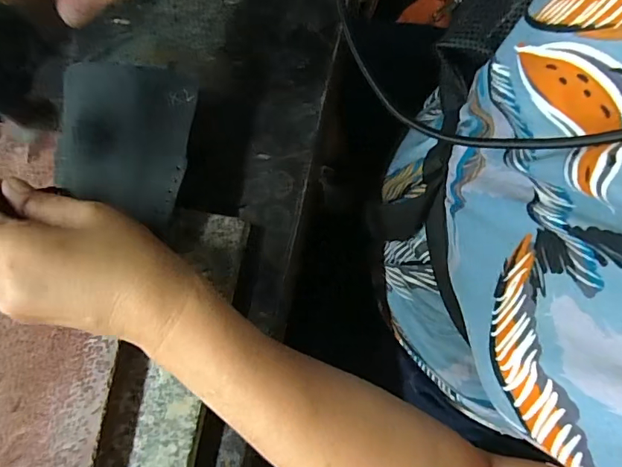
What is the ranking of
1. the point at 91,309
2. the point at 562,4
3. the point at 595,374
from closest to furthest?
the point at 595,374
the point at 562,4
the point at 91,309

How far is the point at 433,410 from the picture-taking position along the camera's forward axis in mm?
445

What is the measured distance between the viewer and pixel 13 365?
0.933 feet

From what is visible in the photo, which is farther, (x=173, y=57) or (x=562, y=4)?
(x=173, y=57)

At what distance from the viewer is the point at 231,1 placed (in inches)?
14.25

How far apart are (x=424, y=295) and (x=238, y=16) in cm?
26.5

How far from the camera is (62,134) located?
1.017 feet

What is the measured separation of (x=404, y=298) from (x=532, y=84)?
218 millimetres

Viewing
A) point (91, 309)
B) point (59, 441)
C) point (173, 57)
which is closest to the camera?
point (91, 309)

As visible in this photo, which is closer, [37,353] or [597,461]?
[597,461]

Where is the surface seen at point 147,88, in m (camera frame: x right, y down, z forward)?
(-0.106, -0.095, 0.304)

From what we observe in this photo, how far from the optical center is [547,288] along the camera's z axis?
20.8 centimetres

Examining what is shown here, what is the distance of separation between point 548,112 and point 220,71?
234 millimetres

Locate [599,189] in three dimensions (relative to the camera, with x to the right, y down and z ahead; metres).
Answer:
(0.115, -0.018, 0.182)

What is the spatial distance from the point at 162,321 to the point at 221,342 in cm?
3.1

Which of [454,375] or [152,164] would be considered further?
[454,375]

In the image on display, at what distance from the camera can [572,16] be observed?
199 mm

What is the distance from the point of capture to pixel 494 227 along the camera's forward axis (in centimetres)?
25.9

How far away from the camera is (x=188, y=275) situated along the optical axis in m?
0.245

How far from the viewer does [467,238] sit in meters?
0.283

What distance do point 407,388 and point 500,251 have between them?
0.244 metres

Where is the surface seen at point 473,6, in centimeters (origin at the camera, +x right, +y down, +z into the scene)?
(11.8, -16.5, 33.3)

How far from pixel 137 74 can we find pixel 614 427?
316mm
